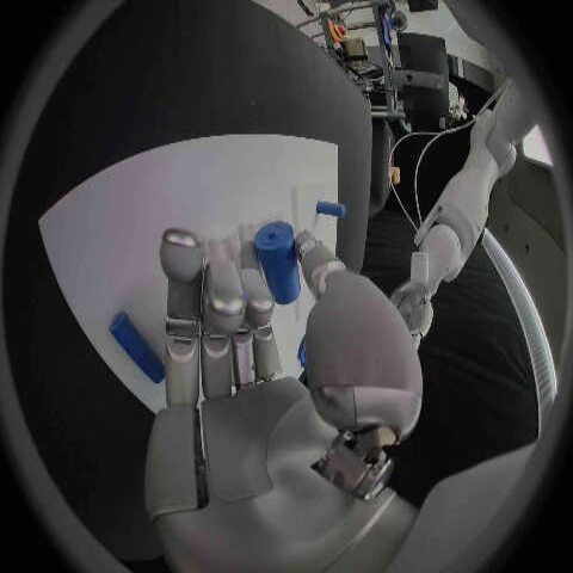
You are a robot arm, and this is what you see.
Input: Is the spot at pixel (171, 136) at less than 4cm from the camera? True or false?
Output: false
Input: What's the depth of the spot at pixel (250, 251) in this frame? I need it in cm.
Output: about 15.9cm
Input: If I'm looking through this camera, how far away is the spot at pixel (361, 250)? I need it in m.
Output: about 0.620m
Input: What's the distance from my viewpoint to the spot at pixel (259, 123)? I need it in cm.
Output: about 13.0cm
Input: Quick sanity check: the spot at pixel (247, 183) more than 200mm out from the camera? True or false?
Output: false
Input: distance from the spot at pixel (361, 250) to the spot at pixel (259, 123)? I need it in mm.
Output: about 601mm
